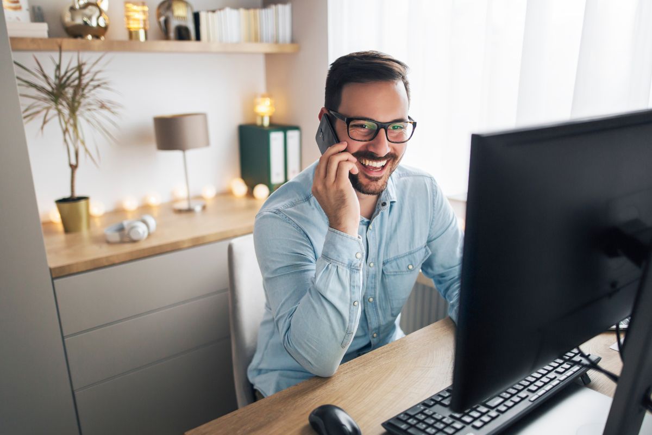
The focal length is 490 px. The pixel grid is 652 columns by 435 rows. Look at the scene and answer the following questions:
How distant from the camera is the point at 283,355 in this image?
3.92 feet

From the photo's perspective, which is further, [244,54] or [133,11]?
[244,54]

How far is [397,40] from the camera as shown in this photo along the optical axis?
2.08 m

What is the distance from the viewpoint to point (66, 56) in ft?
6.98

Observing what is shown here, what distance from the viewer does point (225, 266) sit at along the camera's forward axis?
209 centimetres

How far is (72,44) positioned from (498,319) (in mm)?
1982

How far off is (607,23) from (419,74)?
739mm

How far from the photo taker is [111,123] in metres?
2.29

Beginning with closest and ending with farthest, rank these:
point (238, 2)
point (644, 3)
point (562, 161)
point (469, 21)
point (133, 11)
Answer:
point (562, 161) < point (644, 3) < point (469, 21) < point (133, 11) < point (238, 2)

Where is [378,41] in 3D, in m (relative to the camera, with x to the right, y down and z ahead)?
(0.23, -0.78, 2.14)

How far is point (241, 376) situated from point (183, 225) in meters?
0.99

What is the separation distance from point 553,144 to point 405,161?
1.65 m

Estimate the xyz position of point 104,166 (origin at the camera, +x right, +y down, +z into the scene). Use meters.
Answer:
(-1.06, -0.24, 2.31)

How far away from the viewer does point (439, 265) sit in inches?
53.7

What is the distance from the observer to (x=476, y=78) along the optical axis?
185 centimetres

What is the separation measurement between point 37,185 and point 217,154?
884 millimetres

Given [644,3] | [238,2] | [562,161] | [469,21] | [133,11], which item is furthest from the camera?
[238,2]

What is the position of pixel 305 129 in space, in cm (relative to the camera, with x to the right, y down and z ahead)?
(-11, -48, 262)

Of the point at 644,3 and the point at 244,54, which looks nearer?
the point at 644,3

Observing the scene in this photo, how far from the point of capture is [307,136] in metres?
2.62

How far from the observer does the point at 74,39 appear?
1924 millimetres

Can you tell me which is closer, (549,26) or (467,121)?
(549,26)

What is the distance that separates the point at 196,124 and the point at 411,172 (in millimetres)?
1238
